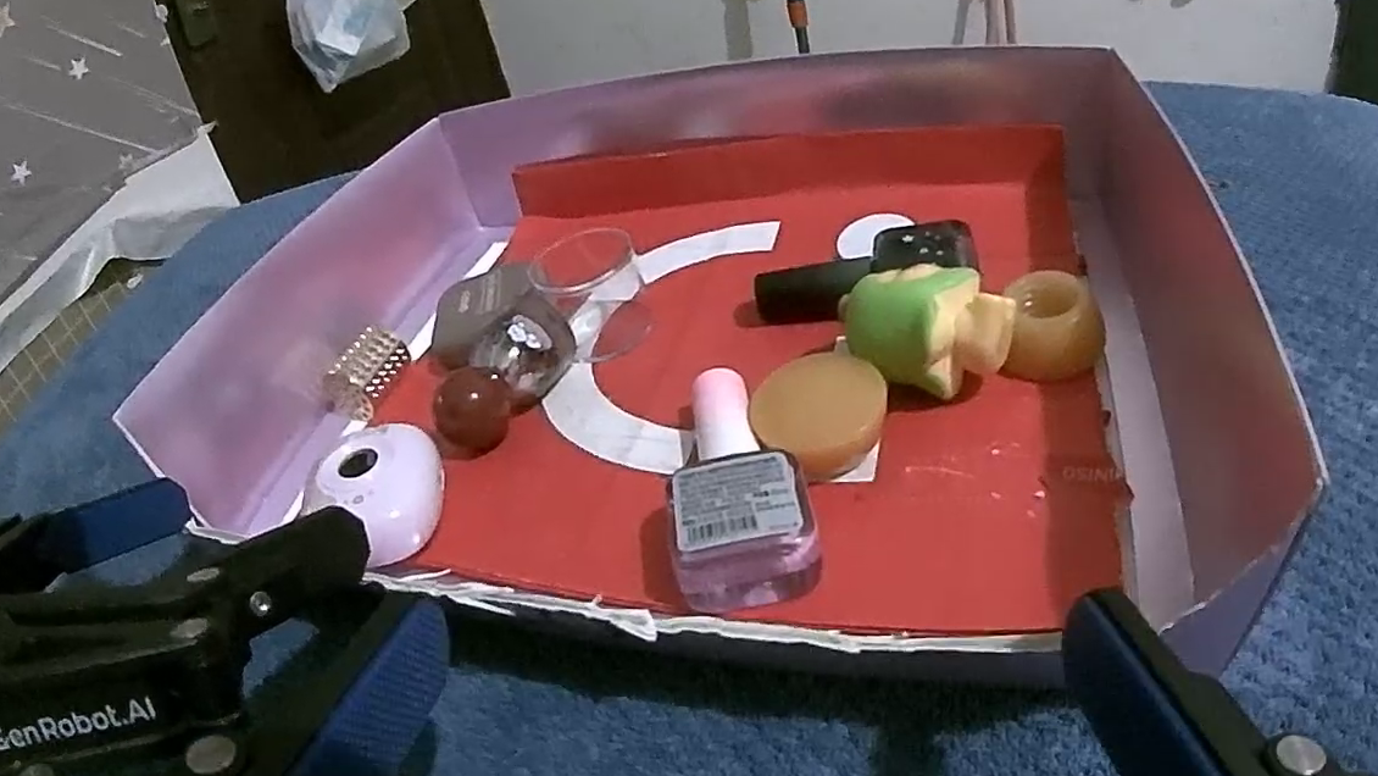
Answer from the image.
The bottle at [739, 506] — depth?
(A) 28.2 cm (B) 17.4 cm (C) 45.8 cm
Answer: B
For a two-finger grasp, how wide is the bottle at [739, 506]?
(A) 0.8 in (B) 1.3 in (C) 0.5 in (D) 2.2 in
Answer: B
